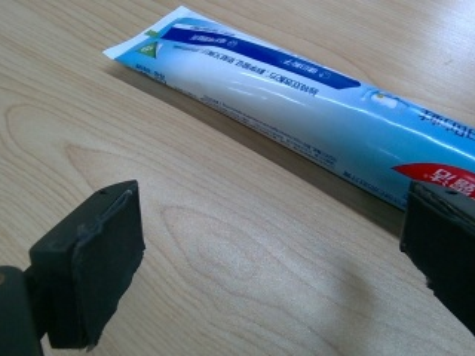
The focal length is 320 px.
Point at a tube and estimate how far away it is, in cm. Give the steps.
Location: (322, 111)
Endpoints: (321, 165), (357, 80)
Apparent span = √((357 − 321)² + (165 − 80)²) = 92 px
Actual span ≈ 3.6 cm
Depth = focal length × actual span ÷ apparent span = 320 × 3.6 ÷ 92 = 12.5 cm
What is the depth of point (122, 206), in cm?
7.9
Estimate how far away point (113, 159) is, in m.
0.14
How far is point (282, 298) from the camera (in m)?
0.12
